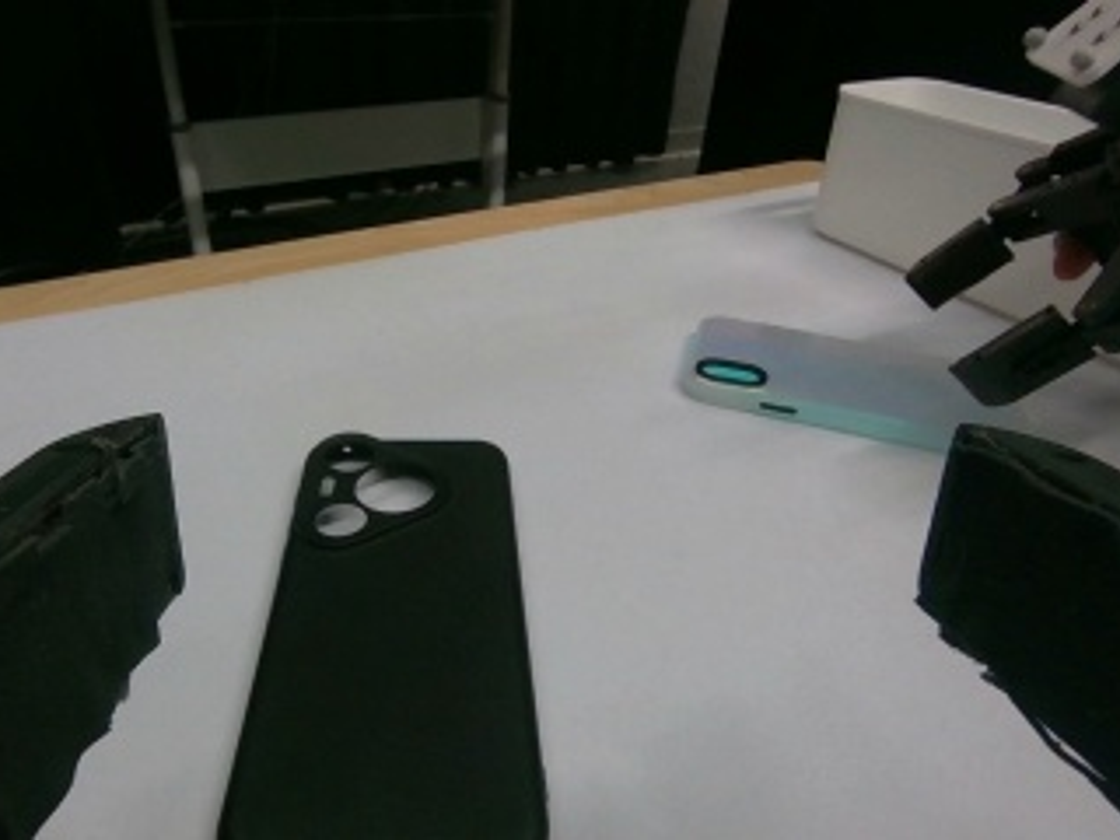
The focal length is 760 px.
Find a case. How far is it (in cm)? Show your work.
Location: (393, 645)
Edges: (264, 637), (526, 637)
Size in pixels = 526 - 264 = 262 px
Real size: about 7.6 cm
Depth = focal length * real size / size in pixels = 760 * 7.6 / 262 = 22.0 cm
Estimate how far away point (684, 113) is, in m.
2.869
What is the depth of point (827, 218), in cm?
51.4
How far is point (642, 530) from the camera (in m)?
0.277
